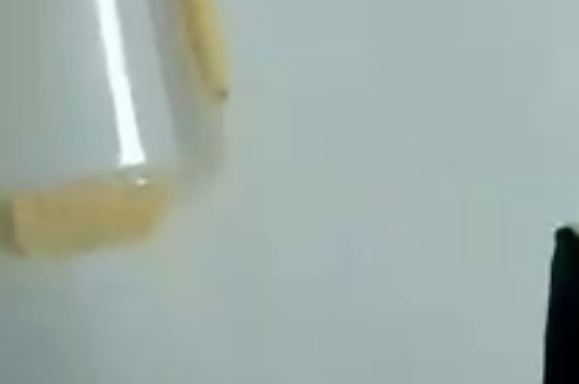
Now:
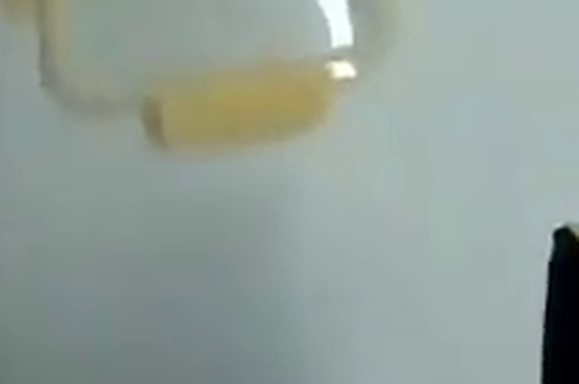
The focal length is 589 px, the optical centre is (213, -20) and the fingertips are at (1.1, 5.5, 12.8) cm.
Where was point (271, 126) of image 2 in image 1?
[109, 236]
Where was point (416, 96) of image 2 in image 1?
[235, 210]
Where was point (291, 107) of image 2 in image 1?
[126, 219]
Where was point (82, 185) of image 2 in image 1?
out of view
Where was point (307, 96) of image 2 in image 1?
[140, 209]
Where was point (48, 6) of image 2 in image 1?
out of view
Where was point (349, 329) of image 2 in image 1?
out of view
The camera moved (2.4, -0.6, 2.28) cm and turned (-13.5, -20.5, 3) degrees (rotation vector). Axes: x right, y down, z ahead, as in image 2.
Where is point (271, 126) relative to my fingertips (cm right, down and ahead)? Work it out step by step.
In image 1: (109, 236)
Lens distortion: too large to triangulate
Depth ≈ 21.4 cm
Right of the camera ≈ 2.1 cm
Down from the camera ≈ 5.5 cm
From the fingertips = (right, down, depth) - fingertips = (2.1, 5.5, 21.4) - (1.1, 5.5, 12.8) = (1.0, 0.0, 8.6) cm
Would the fingertips close on that exact spot? no
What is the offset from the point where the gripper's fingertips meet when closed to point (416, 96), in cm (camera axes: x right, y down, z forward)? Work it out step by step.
In image 1: (235, 210)
Lens distortion: too large to triangulate
Depth ≈ 22.5 cm
Right of the camera ≈ 8.2 cm
Down from the camera ≈ 4.7 cm
From the fingertips = (right, down, depth) - fingertips = (8.2, 4.7, 22.5) - (1.1, 5.5, 12.8) = (7.1, -0.8, 9.7) cm
Would the fingertips close on that exact spot? no
